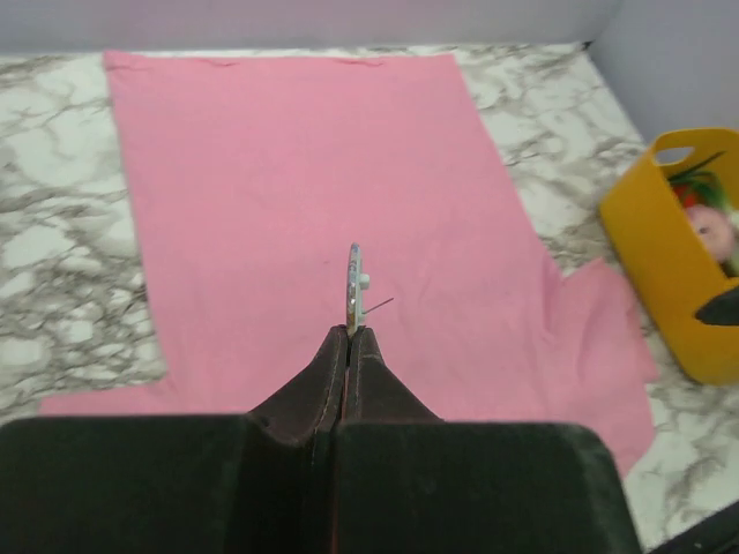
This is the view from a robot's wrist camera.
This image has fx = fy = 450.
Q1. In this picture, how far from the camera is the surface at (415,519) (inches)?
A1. 1.2 inches

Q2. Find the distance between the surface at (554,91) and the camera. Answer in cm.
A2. 72.1 centimeters

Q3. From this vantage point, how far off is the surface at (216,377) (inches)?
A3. 16.3 inches

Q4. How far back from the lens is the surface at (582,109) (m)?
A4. 0.720 meters

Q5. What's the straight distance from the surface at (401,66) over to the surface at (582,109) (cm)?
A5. 30.5 centimeters

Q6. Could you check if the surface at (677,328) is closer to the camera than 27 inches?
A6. yes

